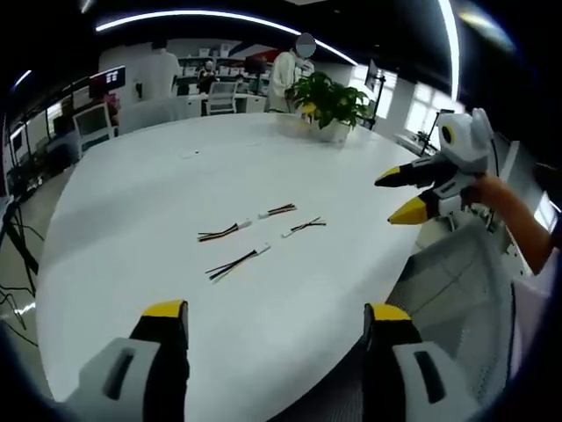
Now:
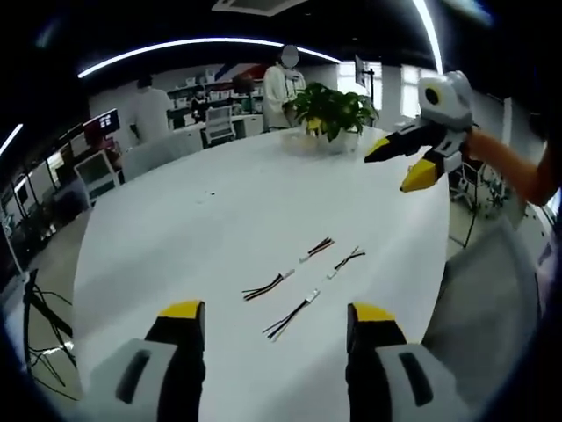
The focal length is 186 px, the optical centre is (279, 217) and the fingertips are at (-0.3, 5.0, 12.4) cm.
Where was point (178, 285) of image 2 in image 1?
[143, 223]
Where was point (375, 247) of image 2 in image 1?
[337, 222]
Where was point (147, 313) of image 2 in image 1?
[109, 245]
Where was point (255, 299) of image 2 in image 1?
[208, 241]
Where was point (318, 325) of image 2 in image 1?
[262, 276]
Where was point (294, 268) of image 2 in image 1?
[251, 221]
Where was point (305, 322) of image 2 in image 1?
[249, 270]
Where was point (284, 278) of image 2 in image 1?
[239, 228]
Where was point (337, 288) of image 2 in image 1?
[289, 248]
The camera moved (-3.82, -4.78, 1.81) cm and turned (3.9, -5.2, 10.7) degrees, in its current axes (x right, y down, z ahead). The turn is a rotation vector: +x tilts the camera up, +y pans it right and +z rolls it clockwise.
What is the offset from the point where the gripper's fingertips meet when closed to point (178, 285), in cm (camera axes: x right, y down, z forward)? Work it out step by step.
Match in image 1: (143, 223)
Lens distortion: too large to triangulate
Depth by eye ≈ 26.9 cm
Right of the camera ≈ -17.2 cm
Down from the camera ≈ 11.6 cm
From the fingertips = (right, down, depth) − fingertips = (-17.2, 11.6, 26.9) − (-0.3, 5.0, 12.4) = (-16.9, 6.6, 14.5) cm
Between the fingers? no
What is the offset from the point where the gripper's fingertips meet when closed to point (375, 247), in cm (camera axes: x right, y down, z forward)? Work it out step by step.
Match in image 1: (337, 222)
Lens distortion: too large to triangulate
Depth by eye ≈ 31.7 cm
Right of the camera ≈ 18.4 cm
Down from the camera ≈ 5.7 cm
From the fingertips = (right, down, depth) − fingertips = (18.4, 5.7, 31.7) − (-0.3, 5.0, 12.4) = (18.7, 0.7, 19.3) cm
Between the fingers? no
